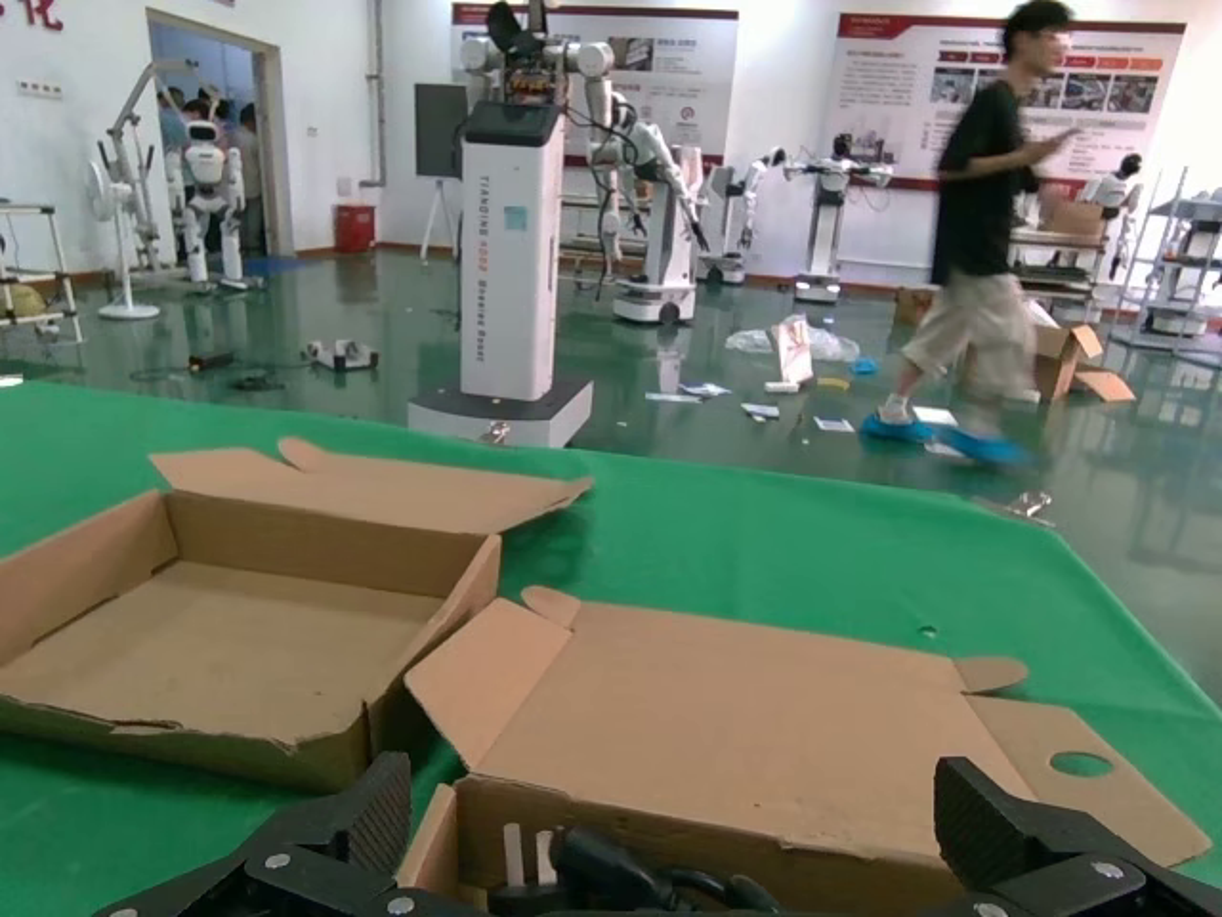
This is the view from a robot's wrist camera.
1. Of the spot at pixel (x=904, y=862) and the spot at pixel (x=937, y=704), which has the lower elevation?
the spot at pixel (x=937, y=704)
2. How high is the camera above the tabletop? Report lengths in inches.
10.6 inches
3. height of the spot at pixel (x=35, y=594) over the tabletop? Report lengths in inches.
1.1 inches
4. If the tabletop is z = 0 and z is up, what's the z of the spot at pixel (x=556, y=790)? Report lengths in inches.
2.0 inches
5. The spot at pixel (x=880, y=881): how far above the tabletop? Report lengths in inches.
1.7 inches
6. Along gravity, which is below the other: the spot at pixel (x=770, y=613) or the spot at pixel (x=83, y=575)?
the spot at pixel (x=770, y=613)
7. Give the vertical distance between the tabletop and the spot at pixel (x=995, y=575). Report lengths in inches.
0.0 inches
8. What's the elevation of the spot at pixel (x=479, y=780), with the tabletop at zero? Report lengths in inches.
2.1 inches
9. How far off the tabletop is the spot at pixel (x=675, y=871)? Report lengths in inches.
1.4 inches
